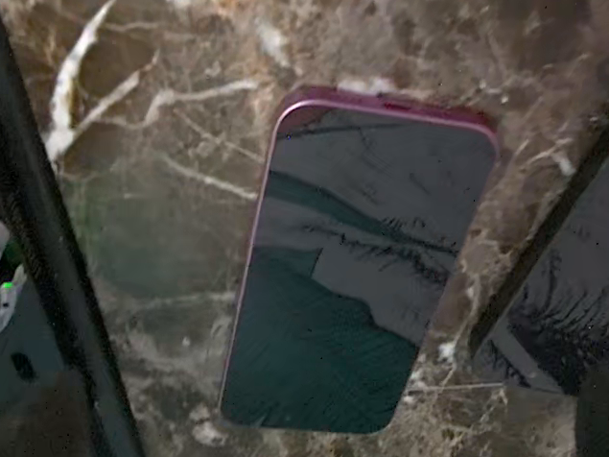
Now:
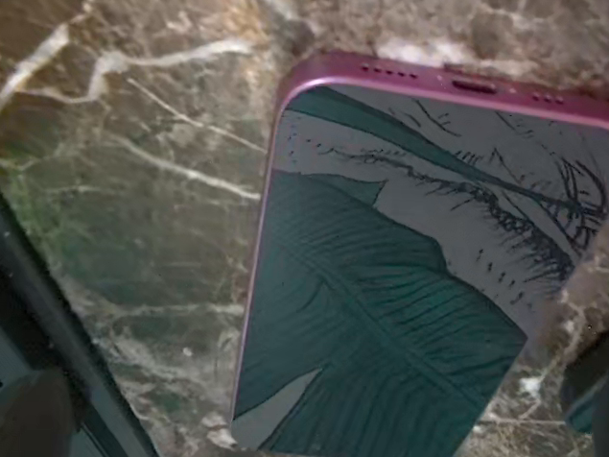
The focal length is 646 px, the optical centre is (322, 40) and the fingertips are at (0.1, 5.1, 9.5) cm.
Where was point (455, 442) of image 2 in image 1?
[393, 409]
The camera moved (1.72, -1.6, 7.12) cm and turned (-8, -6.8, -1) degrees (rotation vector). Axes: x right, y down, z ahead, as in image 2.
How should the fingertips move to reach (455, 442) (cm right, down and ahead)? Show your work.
Match in image 1: (393, 409)
Lens distortion: small
With the camera's turn undone = (393, 409) rotated by (8, 6.8, 1) degrees = (459, 305)
Parallax in y = 305 - 442 = -137 px
Pixels from centre = 305 - 40 = 265 px
Depth = (focal length × move down - pixels from centre × move ahead) / parallax = (646 × (-1.6) - 265 × 7.12) / (-137) = (-1033.6 - 1886.8) / (-137) = -2920.4 / (-137) = 21.3 cm
Right of the camera ≈ 4.4 cm
Down from the camera ≈ 12.3 cm
Offset = (right, down, depth) - fingertips = (4.4, 12.3, 21.3) - (0.1, 5.1, 9.5) = (4.3, 7.2, 11.8) cm
Would the fingertips close on that exact spot? no
